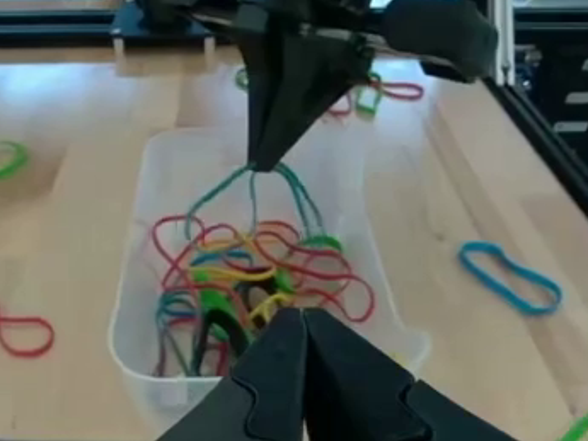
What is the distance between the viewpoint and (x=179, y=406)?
0.743 feet

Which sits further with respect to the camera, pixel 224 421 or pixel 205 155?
pixel 205 155

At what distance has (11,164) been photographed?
0.450 metres

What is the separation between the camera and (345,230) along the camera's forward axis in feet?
1.373

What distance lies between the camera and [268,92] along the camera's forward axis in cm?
30.7

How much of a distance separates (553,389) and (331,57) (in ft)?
0.729

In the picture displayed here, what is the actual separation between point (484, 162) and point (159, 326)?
1.060 feet

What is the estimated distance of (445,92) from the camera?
0.605 m

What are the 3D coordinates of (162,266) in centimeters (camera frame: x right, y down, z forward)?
(-9.1, 3.2, 37.5)

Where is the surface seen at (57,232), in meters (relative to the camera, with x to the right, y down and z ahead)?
(-0.176, 0.009, 0.392)

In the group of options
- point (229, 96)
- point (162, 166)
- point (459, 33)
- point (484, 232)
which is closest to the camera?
point (459, 33)

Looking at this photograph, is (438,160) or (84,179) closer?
(84,179)

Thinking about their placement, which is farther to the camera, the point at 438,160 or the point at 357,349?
the point at 438,160

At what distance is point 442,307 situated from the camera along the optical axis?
0.366m

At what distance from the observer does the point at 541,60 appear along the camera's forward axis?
0.718 m

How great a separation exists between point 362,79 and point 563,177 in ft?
0.882

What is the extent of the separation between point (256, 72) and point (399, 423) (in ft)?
0.878

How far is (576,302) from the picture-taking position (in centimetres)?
37.8

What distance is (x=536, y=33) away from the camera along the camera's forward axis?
70.1 centimetres

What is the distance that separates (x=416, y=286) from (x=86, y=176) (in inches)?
10.89

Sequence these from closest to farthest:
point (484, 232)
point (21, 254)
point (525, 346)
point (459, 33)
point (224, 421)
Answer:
point (224, 421)
point (459, 33)
point (525, 346)
point (21, 254)
point (484, 232)

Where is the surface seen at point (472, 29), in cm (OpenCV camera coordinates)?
(7.8, -8.4, 25.6)

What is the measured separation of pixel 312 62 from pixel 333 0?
0.103 ft
